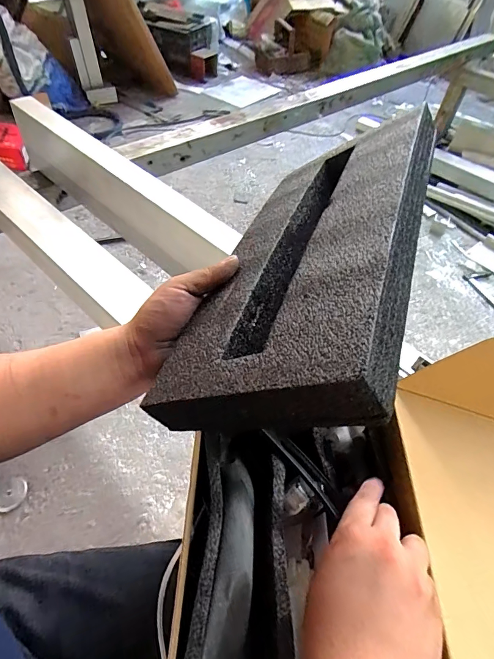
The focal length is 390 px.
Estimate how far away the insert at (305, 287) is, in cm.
33.3
